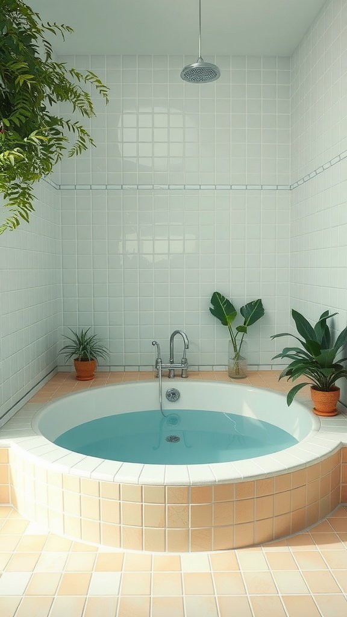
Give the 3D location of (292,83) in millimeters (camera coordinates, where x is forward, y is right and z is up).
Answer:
(3965, 949, 1795)

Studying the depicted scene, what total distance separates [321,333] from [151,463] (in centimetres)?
128

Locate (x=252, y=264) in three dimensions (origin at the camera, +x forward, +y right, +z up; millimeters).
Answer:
(4098, 653, 365)

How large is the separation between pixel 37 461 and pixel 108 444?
3.06ft

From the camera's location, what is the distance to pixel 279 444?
10.2 feet

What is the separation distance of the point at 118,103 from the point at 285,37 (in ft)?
4.45

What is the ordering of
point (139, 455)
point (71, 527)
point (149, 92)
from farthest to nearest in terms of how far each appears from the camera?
point (149, 92), point (139, 455), point (71, 527)

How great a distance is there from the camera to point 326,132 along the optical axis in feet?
10.6

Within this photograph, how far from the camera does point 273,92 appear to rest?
4.02 metres

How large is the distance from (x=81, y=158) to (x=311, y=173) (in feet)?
5.94

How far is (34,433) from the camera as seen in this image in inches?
105

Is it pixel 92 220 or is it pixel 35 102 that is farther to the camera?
pixel 92 220

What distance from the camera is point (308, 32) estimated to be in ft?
11.6

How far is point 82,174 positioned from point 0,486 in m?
2.50

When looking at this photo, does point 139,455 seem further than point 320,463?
Yes

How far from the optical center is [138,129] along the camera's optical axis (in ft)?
13.1

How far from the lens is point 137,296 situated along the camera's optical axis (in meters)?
4.07

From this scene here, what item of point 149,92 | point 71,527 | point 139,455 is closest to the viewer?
point 71,527

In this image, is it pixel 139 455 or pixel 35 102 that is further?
pixel 139 455

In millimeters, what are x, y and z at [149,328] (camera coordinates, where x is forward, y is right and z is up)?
(4090, -201, -166)

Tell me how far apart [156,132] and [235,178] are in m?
0.73

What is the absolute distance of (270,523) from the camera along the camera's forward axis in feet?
7.11

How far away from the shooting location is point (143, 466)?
222 cm
